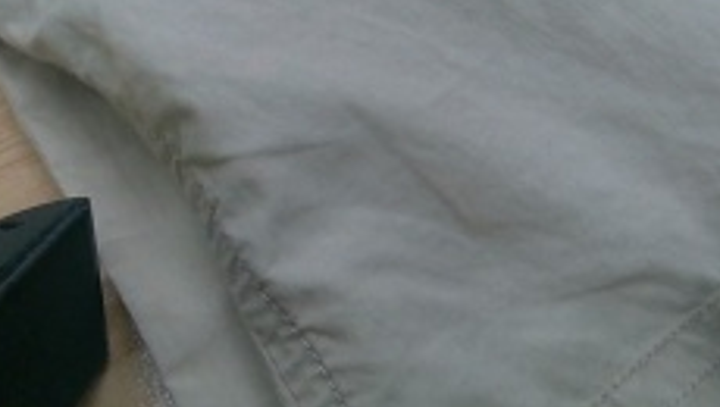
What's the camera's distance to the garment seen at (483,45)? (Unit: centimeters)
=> 10.2 centimeters
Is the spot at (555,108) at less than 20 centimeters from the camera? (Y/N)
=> Y
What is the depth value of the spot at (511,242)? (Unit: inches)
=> 3.6 inches
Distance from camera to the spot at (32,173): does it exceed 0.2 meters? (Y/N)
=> N
